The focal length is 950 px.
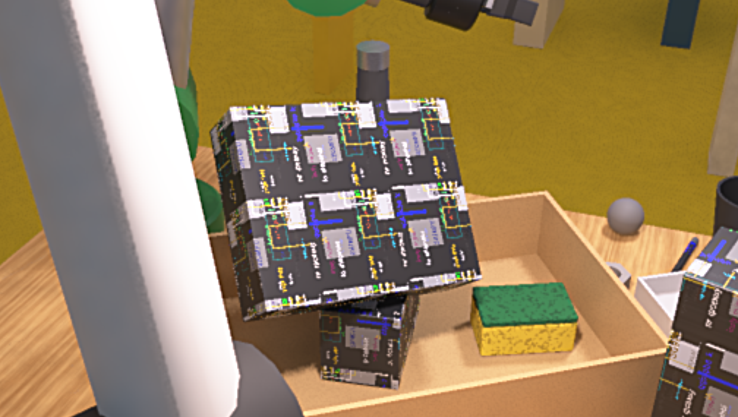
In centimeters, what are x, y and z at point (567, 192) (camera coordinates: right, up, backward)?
(59.6, 4.8, -285.0)

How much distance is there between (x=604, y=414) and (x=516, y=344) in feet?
0.364

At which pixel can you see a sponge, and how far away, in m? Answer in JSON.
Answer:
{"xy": [523, 318], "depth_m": 0.831}

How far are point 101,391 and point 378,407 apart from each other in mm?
286

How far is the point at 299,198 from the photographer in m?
0.747

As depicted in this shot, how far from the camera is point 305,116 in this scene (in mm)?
766

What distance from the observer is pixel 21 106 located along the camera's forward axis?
15.52 inches

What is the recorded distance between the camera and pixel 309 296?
2.395 feet

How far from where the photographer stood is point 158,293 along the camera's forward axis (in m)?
0.422

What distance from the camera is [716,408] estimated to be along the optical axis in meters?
0.659

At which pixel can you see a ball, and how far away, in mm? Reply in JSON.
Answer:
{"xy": [625, 215], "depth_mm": 1003}

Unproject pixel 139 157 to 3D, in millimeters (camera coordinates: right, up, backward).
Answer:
(-96, 21, -404)

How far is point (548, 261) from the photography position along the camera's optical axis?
96.2 cm

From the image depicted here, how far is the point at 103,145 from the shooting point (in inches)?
15.57

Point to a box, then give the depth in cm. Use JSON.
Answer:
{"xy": [341, 204], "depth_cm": 76.1}
